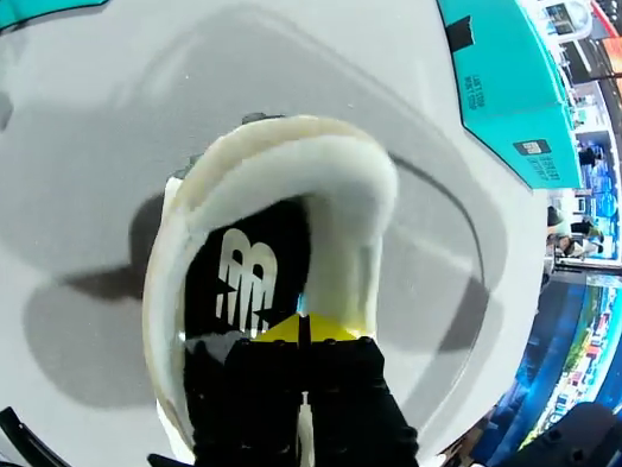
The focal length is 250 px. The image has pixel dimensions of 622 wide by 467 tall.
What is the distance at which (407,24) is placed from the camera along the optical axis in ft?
0.698

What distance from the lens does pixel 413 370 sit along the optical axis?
239 millimetres

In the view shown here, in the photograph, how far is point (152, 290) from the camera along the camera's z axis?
0.206 ft

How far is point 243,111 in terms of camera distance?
0.147 m

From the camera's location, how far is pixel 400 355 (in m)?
0.225

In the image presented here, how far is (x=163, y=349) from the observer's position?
6.5 cm

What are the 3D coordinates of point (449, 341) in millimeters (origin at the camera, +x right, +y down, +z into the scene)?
(177, 140, 266)

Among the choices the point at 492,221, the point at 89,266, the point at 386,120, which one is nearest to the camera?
the point at 89,266

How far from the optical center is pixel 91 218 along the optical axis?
0.109m

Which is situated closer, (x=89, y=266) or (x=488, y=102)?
(x=89, y=266)

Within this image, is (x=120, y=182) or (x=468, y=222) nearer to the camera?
(x=120, y=182)

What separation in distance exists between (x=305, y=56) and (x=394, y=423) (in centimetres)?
22.1

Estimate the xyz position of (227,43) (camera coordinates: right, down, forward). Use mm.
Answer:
(-59, -135, 135)

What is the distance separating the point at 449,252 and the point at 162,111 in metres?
0.291

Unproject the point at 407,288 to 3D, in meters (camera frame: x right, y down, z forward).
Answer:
(0.090, 0.051, 0.220)

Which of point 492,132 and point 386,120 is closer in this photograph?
point 386,120

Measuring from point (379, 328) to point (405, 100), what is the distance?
0.215 m

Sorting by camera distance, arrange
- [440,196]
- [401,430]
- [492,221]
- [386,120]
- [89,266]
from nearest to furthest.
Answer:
[401,430], [89,266], [386,120], [440,196], [492,221]

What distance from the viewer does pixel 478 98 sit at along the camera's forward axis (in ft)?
0.733

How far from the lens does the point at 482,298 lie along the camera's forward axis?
30.0cm

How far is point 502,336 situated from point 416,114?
1.540 feet

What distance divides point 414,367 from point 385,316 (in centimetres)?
9.8

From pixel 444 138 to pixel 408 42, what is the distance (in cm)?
12.2
